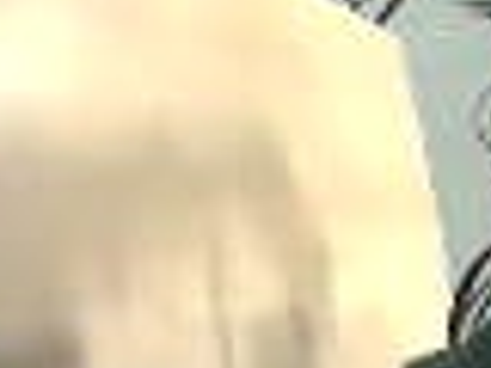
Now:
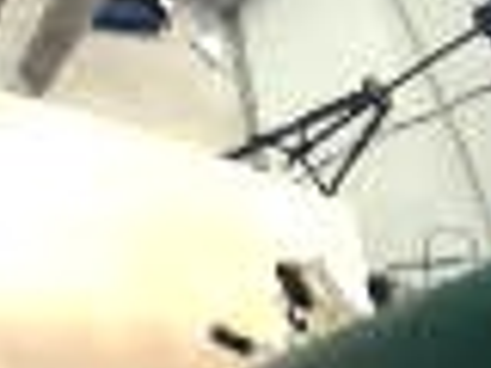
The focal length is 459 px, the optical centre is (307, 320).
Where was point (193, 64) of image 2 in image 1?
out of view
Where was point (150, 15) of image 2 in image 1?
out of view
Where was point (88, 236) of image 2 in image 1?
[100, 33]
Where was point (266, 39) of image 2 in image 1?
out of view
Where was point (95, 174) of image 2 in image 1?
out of view
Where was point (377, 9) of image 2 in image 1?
out of view
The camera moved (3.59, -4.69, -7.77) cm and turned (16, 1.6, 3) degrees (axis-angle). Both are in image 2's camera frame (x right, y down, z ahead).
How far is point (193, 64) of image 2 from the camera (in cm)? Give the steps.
In image 1: out of view, so can't triangulate
Estimated depth ≈ 196.8 cm
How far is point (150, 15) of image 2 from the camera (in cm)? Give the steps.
In image 1: out of view, so can't triangulate
Estimated depth ≈ 171.7 cm
